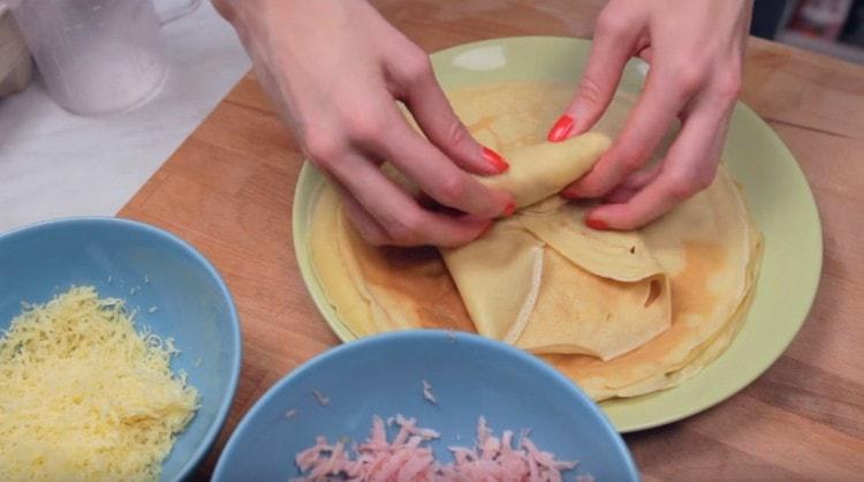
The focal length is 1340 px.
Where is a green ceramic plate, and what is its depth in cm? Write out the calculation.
Position in the image: (741, 157)
Edge pixels: (308, 166), (810, 300)
Span in the image = √((810 - 308)² + (300 - 166)²) = 520 px
Physical span ≈ 26.5 cm
Depth = focal length × physical span / span in the image = 1340 × 26.5 / 520 = 68.3 cm
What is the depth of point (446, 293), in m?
0.676
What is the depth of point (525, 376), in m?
0.571
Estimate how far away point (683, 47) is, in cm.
63.1
